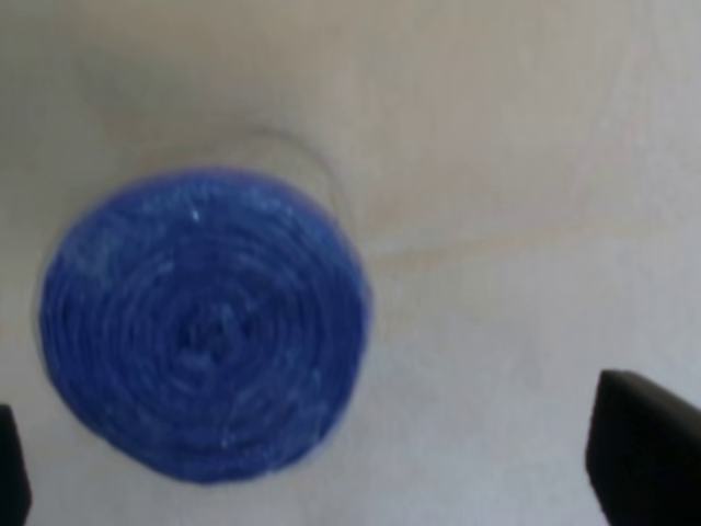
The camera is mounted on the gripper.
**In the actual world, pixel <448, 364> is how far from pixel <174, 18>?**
15.4cm.

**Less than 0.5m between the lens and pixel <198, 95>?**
Yes.

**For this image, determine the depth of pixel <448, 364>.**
25.6cm.

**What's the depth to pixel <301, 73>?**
22.7cm.

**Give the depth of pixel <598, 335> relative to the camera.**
25.7cm.

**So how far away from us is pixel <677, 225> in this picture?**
24.8cm.

